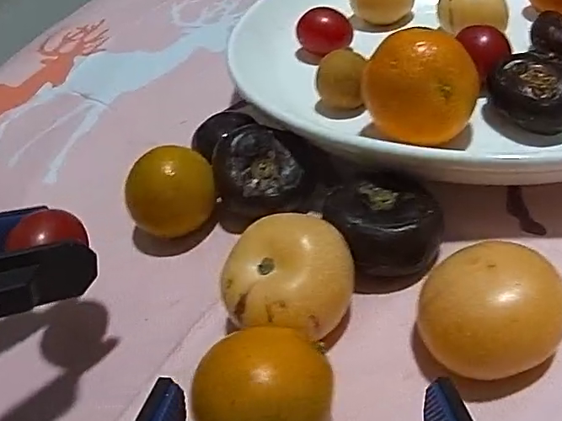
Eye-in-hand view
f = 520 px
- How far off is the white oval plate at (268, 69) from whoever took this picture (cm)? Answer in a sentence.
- The distance from the camera to the white oval plate at (268, 69) is 25.6 centimetres.
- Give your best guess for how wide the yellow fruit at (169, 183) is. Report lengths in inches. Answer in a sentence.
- The true width of the yellow fruit at (169, 183) is 1.4 inches.
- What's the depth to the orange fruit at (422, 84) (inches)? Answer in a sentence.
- Relative to the camera, the orange fruit at (422, 84) sits at a depth of 7.1 inches.
